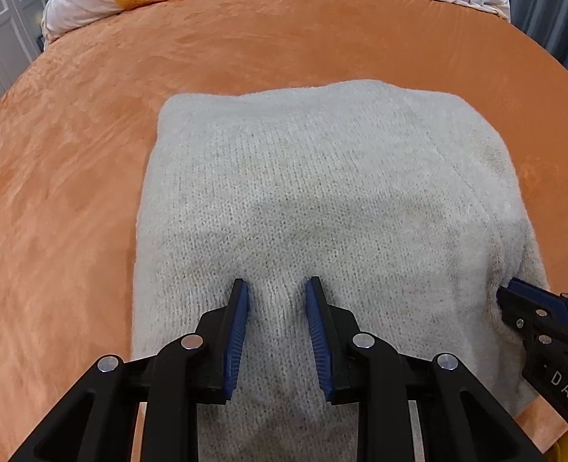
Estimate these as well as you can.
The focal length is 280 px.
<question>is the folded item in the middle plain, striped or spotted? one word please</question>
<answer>plain</answer>
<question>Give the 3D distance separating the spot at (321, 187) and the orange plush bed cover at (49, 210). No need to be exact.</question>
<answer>252 millimetres</answer>
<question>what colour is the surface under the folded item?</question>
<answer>orange-brown</answer>
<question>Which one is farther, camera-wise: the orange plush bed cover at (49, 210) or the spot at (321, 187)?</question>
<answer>the orange plush bed cover</answer>
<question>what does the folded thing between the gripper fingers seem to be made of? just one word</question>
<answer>fabric</answer>
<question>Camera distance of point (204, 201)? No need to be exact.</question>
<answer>123 millimetres</answer>
